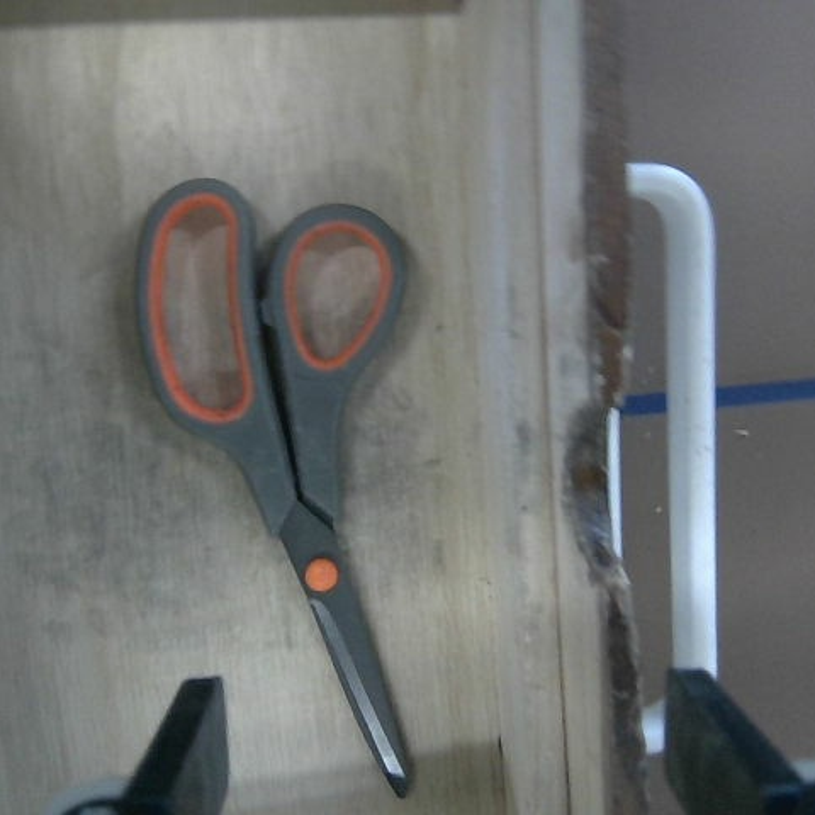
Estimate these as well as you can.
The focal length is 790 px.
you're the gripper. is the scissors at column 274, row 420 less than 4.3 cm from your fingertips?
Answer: No
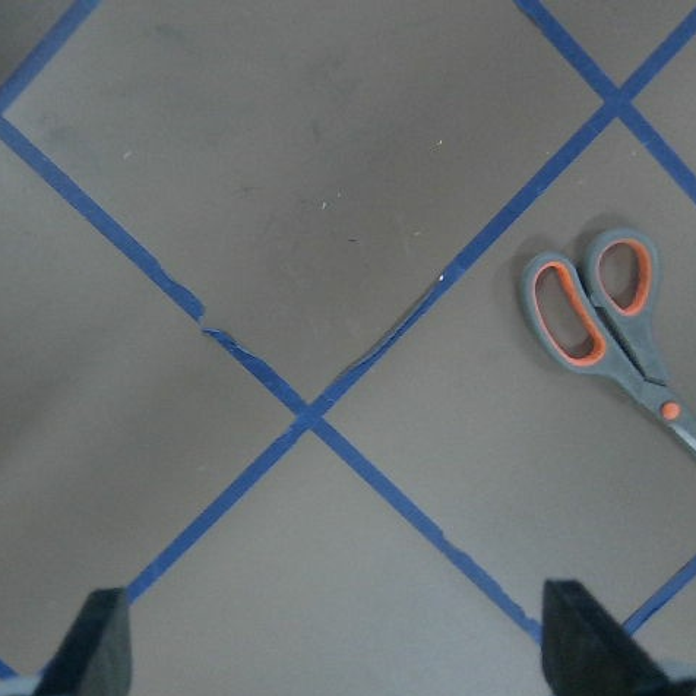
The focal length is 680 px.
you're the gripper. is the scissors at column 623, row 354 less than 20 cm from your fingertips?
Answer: No
